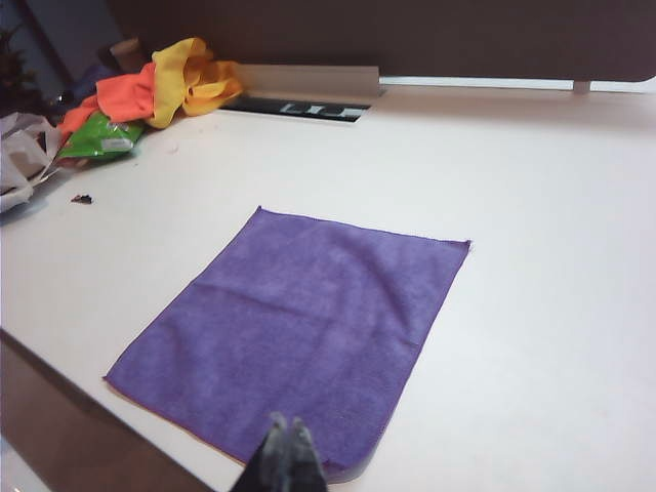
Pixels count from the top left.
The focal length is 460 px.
[request] how much distance between gripper fingers and the cloth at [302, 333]
Use centimeters. Return JSON.
[reply] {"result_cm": 37.6}
